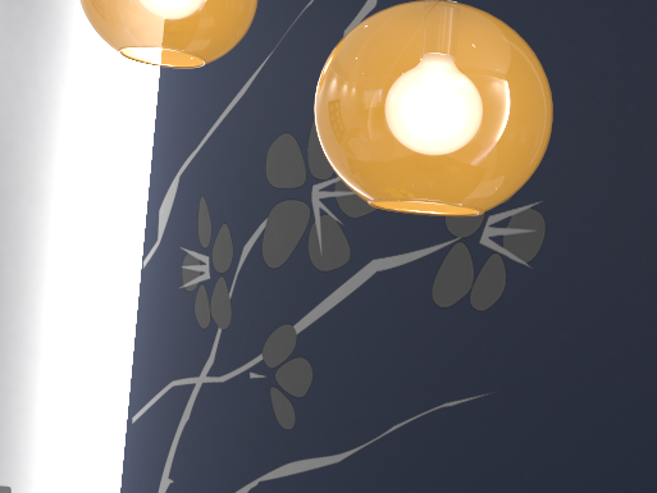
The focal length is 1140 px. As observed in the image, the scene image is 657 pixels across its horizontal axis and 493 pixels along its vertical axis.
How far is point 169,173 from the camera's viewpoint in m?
5.32

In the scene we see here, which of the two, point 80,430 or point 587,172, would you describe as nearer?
point 587,172

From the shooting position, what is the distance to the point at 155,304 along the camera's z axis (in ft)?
17.4

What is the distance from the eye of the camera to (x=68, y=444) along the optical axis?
5533 mm

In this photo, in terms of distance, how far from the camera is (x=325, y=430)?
424cm

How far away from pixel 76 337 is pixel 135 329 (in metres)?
0.31

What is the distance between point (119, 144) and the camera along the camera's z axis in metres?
5.71

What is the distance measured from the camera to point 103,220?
5.65m

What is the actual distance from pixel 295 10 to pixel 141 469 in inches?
85.2

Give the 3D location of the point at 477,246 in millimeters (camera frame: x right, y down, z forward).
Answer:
(490, 0, 3724)

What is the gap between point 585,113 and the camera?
3422mm

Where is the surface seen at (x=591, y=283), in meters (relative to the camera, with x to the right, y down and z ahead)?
(0.78, 0.11, 3.33)

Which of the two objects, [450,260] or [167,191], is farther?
[167,191]

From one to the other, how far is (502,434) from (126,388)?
105 inches

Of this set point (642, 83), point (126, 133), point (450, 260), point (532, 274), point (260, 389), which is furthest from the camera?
point (126, 133)

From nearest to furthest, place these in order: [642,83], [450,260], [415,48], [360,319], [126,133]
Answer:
[415,48], [642,83], [450,260], [360,319], [126,133]

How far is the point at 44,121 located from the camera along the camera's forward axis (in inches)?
215

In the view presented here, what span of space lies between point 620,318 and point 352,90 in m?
1.89

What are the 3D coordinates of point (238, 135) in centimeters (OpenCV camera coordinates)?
(-38, -47, 491)

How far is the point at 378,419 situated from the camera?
13.2 feet

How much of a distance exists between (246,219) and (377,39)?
324 cm

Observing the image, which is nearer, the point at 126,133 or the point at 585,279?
the point at 585,279

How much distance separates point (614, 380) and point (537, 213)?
23.9 inches
